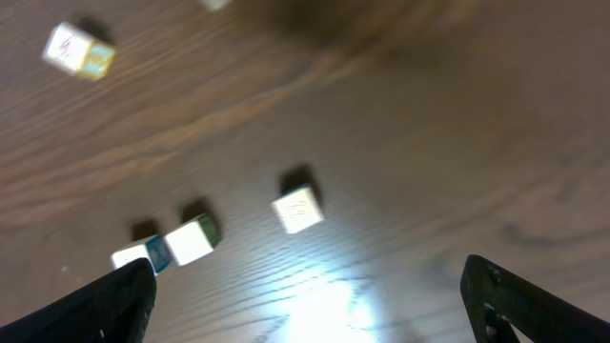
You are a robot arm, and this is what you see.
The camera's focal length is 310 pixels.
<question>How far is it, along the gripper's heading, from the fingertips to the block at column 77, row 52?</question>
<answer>194mm forward.</answer>
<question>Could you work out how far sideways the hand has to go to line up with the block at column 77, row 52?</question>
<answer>185mm left, more or less.</answer>
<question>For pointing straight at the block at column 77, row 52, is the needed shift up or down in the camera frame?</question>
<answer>Should be up.</answer>
